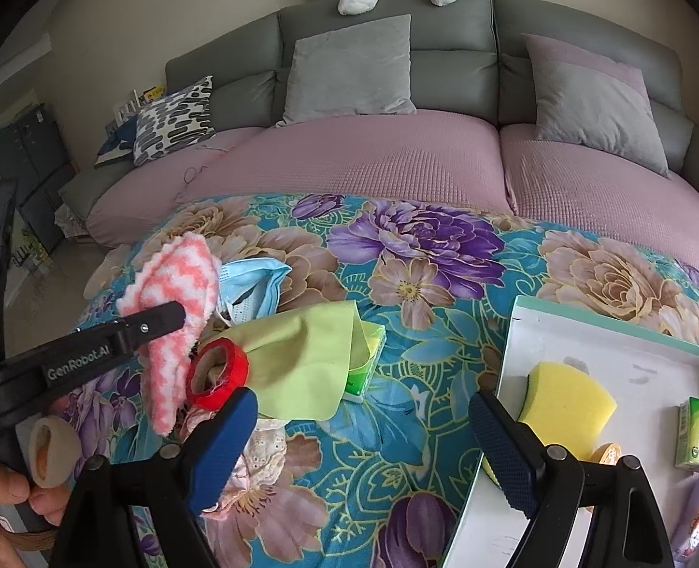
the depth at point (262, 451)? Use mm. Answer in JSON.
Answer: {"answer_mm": 176}
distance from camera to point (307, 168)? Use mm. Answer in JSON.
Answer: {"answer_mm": 528}
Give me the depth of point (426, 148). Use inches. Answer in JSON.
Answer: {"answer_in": 20.5}
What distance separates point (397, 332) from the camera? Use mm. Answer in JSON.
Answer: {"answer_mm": 255}
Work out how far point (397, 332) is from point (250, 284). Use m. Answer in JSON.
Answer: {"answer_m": 0.139}
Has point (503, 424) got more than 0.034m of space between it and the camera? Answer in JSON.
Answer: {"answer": true}
